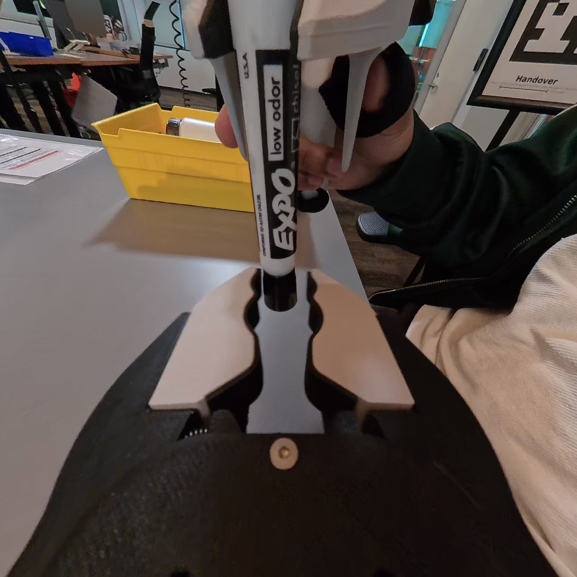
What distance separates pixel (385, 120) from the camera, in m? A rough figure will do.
0.12 meters.
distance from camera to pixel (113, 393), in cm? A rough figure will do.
7 centimeters.
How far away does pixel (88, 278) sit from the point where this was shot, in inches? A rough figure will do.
10 inches.
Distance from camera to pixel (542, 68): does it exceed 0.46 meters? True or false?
True.
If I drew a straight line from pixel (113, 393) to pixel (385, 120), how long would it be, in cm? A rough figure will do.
15 centimeters.
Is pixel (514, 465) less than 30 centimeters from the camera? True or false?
True.
